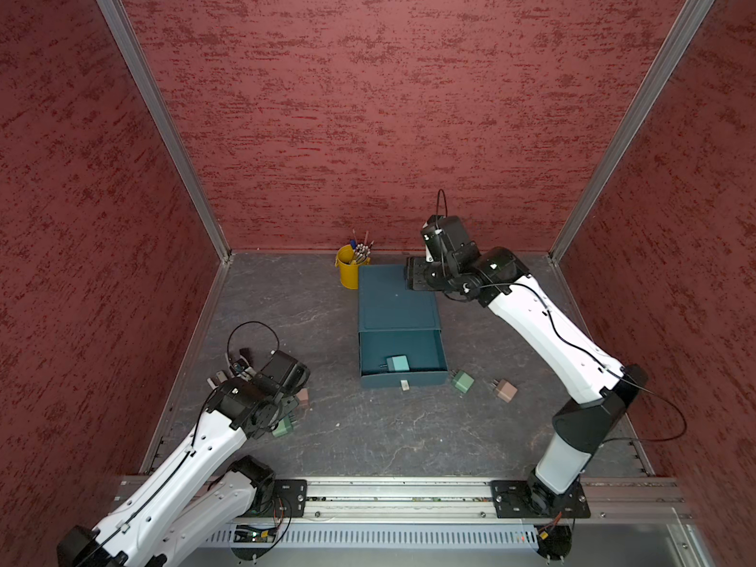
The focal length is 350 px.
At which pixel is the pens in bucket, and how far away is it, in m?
(363, 251), 1.004 m
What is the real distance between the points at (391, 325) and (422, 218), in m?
0.510
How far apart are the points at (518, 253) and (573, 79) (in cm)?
56.6
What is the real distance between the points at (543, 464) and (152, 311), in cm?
93.8
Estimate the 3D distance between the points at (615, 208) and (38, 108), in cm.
130.2
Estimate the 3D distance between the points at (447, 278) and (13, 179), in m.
0.698
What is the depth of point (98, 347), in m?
0.701
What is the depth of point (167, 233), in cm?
93.7
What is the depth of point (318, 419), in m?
0.868
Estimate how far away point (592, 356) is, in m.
0.455
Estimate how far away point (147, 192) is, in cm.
85.3
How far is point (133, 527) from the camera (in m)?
0.404
